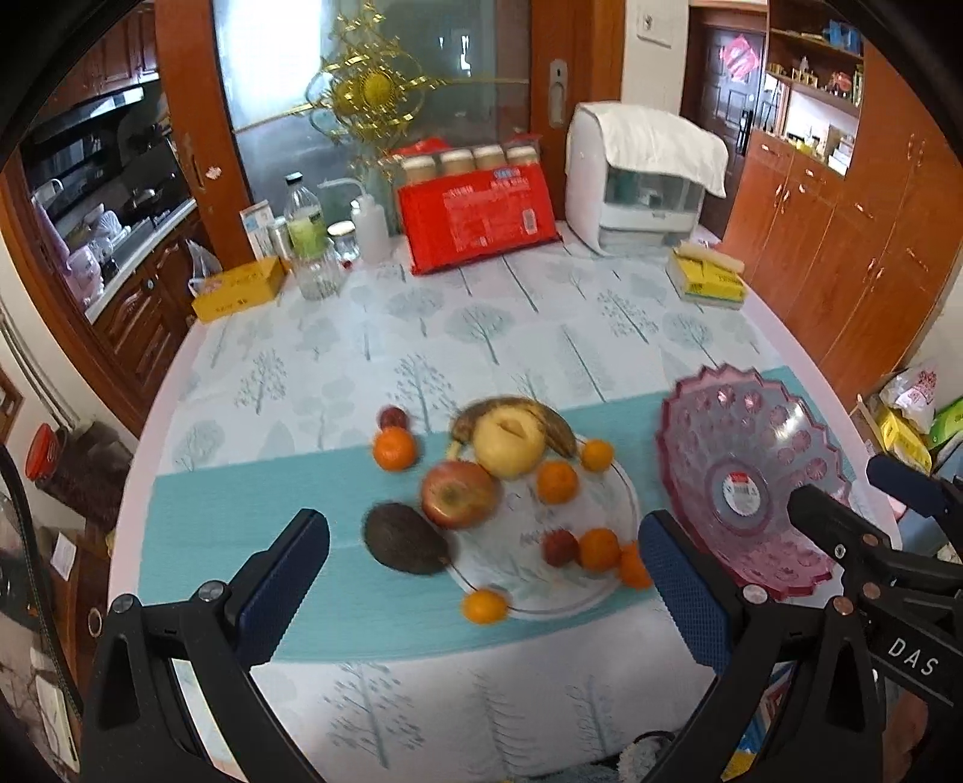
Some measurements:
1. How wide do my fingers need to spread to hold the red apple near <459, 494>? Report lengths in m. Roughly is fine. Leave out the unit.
0.07
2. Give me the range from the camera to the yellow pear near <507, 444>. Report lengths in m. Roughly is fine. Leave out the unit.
0.33
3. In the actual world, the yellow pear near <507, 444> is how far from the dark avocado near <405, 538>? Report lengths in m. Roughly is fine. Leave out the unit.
0.12
